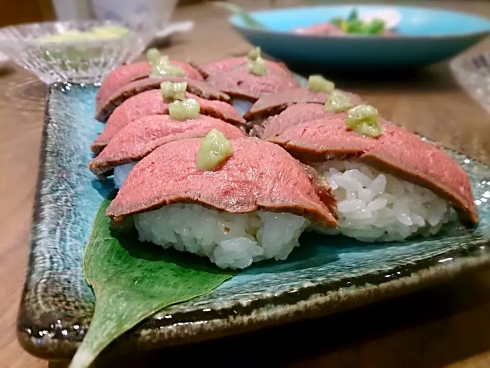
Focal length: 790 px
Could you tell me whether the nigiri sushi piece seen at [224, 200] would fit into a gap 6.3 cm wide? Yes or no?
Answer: yes
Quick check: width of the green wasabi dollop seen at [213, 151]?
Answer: approx. 1.0 cm
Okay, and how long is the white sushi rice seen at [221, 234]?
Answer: approx. 5.3 cm
